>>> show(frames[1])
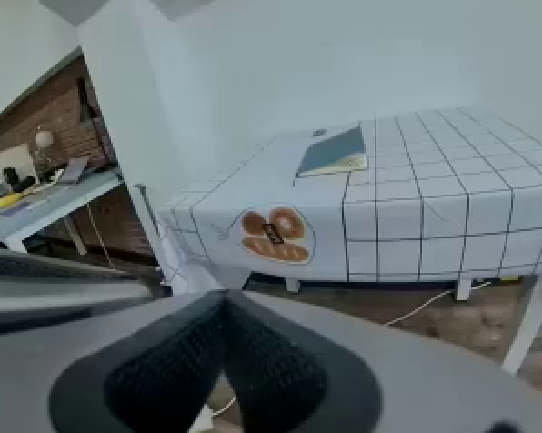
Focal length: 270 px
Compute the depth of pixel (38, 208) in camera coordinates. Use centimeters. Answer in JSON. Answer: {"answer_cm": 94.6}
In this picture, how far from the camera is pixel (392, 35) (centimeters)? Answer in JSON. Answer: {"answer_cm": 73.5}
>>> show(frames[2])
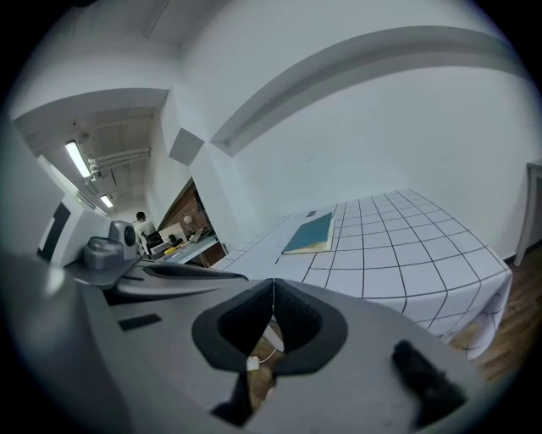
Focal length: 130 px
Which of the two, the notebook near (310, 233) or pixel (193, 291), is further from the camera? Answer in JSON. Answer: {"answer": "notebook near (310, 233)"}
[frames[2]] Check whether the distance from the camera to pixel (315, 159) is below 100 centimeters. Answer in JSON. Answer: {"answer": true}
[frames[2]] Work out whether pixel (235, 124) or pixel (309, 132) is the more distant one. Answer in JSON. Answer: {"answer": "pixel (235, 124)"}
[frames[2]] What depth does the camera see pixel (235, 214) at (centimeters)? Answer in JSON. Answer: {"answer_cm": 90.9}
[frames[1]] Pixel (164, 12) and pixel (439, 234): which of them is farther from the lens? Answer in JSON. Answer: {"answer": "pixel (164, 12)"}
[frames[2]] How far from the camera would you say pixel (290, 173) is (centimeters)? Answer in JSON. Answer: {"answer_cm": 76.7}
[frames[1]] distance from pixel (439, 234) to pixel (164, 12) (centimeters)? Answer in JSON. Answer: {"answer_cm": 117.5}
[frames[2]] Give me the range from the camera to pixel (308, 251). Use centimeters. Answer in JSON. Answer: {"answer_cm": 33.8}
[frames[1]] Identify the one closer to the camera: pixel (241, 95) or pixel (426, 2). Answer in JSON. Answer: {"answer": "pixel (426, 2)"}
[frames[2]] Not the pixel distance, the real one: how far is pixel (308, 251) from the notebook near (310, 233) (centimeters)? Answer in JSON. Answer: {"answer_cm": 7.7}
